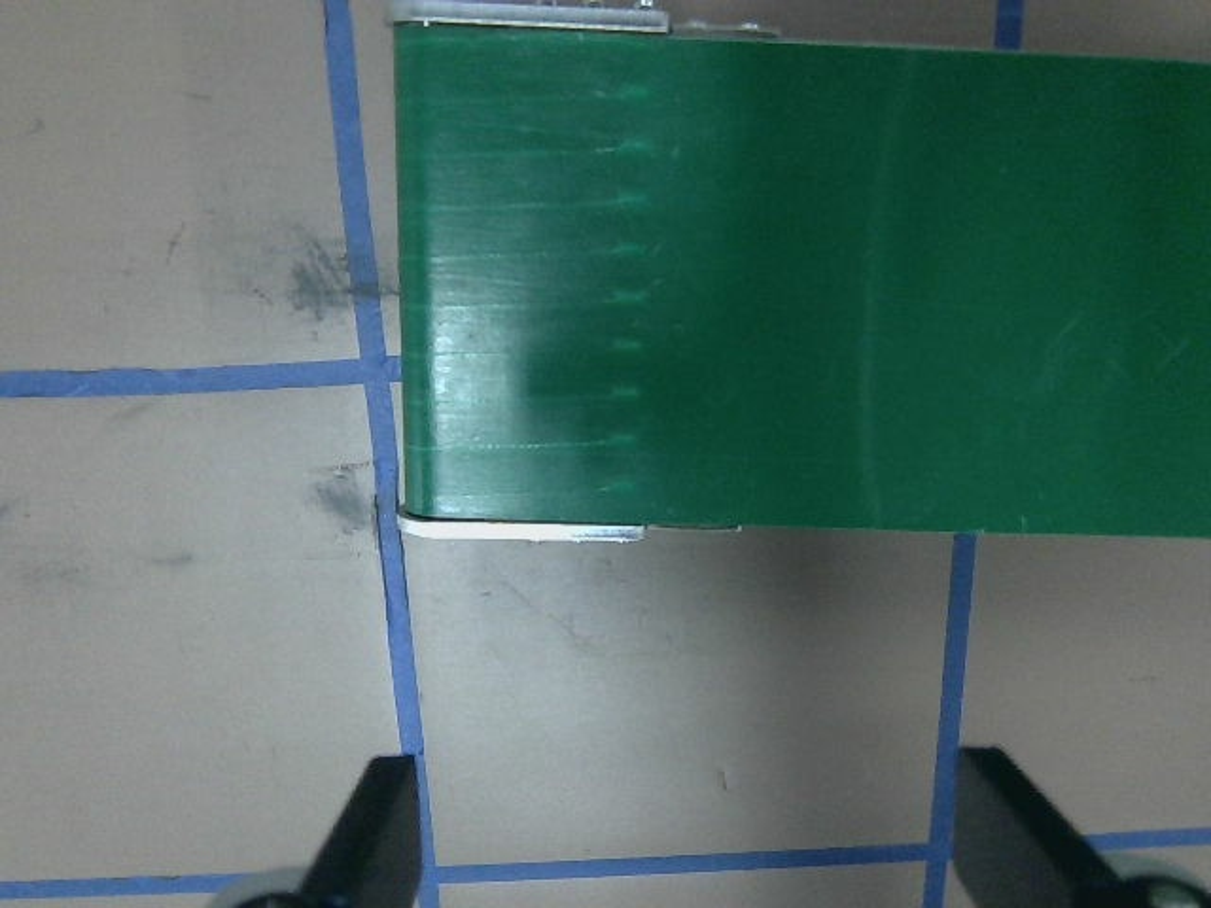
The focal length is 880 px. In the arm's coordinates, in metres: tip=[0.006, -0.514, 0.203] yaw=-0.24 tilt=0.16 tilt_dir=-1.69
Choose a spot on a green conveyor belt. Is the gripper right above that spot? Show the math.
Green conveyor belt: at (729, 282)
Going straight down, the gripper lands at: (640, 526)
Offset right in the picture ≈ 0.028 m
Offset up in the picture ≈ 0.079 m
Picture right, in the arm's axes = (cos(yaw), sin(yaw)) = (cos(-0.24), sin(-0.24)) = (0.971, -0.238)
Picture up, in the arm's axes = (-sin(yaw), cos(yaw)) = (0.238, 0.971)
Move = offset right * picture right + offset up * picture up = 0.028 * (0.971, -0.238) + 0.079 * (0.238, 0.971) = (0.046, 0.070) m
New position = tip + move = (0.006, -0.514) + (0.046, 0.070) = (0.052, -0.444) m
Length of the move = sqrt(0.046^2 + 0.070^2) = 0.084 m
Lined up (within 0.02 m)? 0.084 >= 0.02, so no
